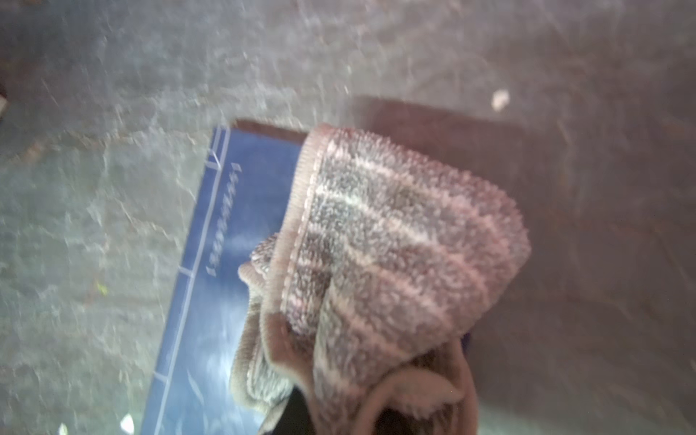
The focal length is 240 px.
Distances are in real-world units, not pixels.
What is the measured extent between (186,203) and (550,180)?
0.566 feet

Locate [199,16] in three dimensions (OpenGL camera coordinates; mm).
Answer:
(-80, 103, -136)

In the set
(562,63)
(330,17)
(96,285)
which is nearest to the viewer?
(562,63)

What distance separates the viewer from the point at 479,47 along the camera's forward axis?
105 millimetres

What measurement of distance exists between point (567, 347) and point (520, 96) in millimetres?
95

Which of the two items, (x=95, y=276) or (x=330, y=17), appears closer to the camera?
(x=330, y=17)

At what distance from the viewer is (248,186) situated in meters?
0.113

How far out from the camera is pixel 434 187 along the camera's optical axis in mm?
65

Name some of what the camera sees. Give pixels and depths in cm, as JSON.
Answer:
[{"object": "grey-pink striped cloth", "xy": [395, 233], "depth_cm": 6.5}]

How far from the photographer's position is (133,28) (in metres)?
0.146

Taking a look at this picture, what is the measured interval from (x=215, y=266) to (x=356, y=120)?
9.3cm

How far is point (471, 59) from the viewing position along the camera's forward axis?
10.6cm

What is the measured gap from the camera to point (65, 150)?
15.3 centimetres

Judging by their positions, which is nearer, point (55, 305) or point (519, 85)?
point (519, 85)

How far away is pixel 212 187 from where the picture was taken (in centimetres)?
11.8

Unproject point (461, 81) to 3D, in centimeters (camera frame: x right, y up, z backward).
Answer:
(5.1, 5.4, -10.6)

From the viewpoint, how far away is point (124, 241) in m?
0.141
